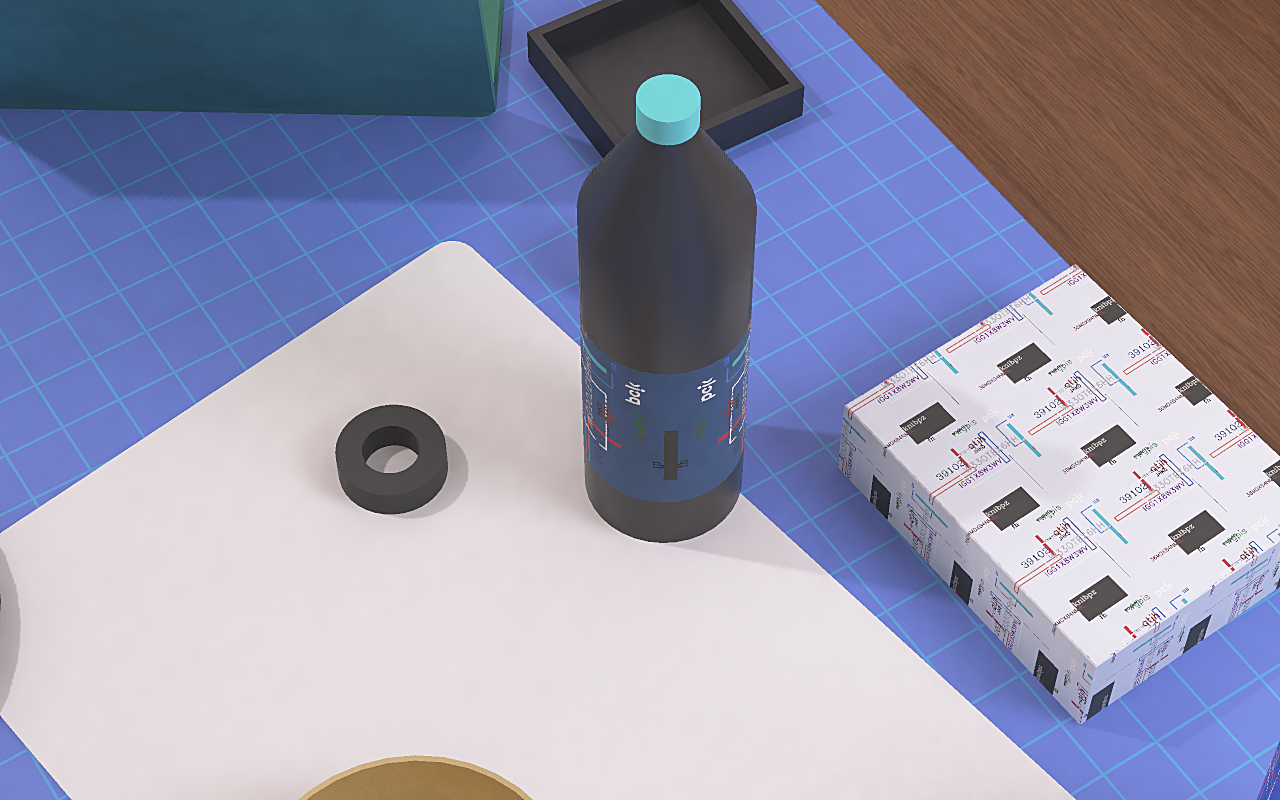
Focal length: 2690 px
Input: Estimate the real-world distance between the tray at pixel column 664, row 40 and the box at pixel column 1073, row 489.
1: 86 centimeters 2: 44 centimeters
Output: 2: 44 centimeters
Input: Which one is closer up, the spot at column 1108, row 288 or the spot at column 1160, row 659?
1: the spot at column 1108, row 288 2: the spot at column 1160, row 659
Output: 2: the spot at column 1160, row 659
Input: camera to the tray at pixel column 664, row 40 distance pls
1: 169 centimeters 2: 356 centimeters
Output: 1: 169 centimeters
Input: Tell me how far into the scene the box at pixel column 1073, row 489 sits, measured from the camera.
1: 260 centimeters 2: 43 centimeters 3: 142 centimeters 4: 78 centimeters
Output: 3: 142 centimeters
